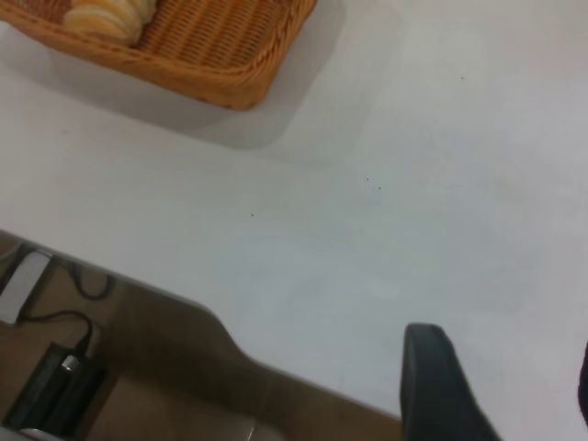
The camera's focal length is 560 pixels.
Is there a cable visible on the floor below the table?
Yes, a dark cable can be seen on the floor at the lower left.
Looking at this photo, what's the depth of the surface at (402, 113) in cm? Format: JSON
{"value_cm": 49.6}
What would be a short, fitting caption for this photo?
Tabletop seen from a robot gripper
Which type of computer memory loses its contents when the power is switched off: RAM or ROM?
RAM
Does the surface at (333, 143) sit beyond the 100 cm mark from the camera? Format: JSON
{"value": false}
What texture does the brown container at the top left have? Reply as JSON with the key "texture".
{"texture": "woven"}
